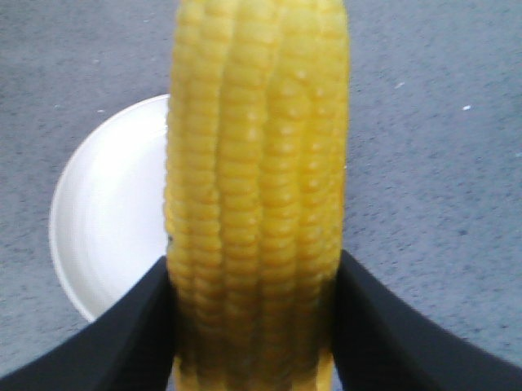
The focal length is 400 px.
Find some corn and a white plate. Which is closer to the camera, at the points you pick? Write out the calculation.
Corn: at (258, 118), depth: about 8.7 cm
White plate: at (108, 236), depth: about 31.1 cm
Comparison: 8.7 < 31.1
Closer: corn
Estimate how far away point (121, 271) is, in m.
0.301
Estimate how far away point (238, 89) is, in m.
0.086
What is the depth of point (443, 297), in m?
0.292
